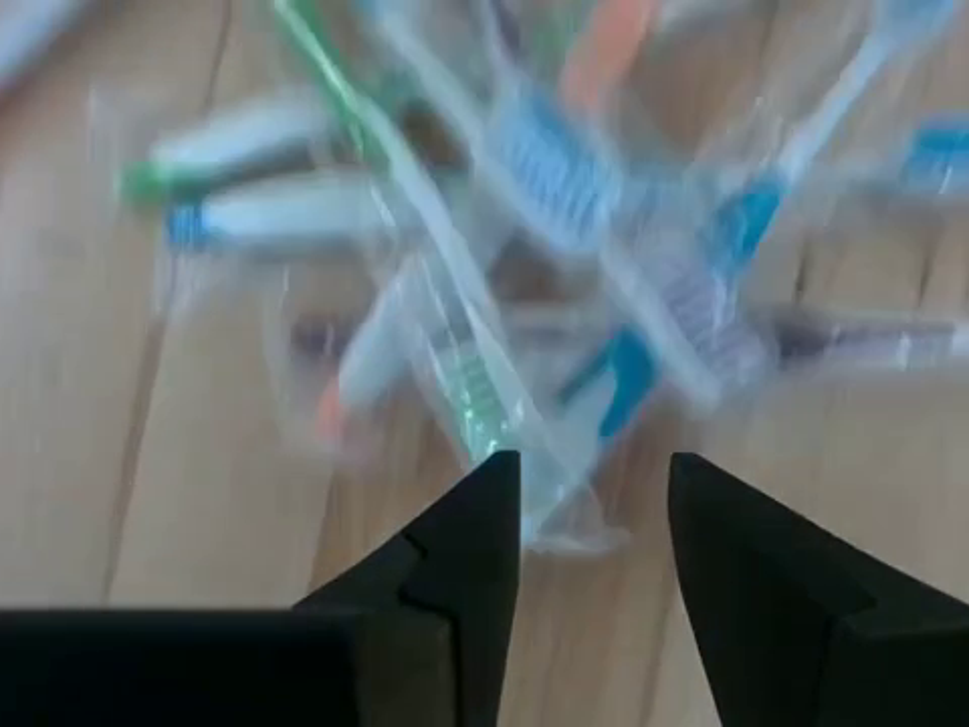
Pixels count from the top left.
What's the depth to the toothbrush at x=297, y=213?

I'd say 14.0 cm.

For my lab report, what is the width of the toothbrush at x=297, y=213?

My estimate is 1.7 cm.

